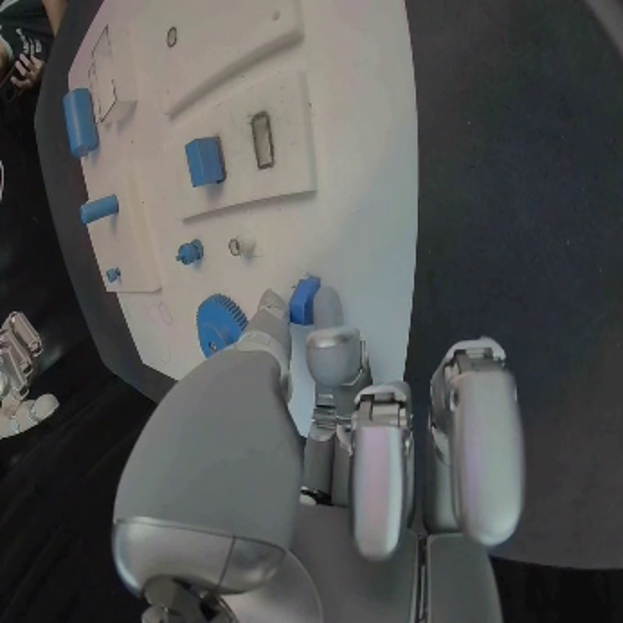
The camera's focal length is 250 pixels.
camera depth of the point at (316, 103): 11.0 centimeters
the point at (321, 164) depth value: 12.1 centimeters
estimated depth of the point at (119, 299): 28.8 centimeters
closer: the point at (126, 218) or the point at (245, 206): the point at (245, 206)
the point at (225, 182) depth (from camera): 14.0 centimeters
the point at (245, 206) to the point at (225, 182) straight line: 1.7 centimeters
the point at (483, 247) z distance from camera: 10.3 centimeters
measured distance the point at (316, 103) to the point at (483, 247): 9.7 centimeters
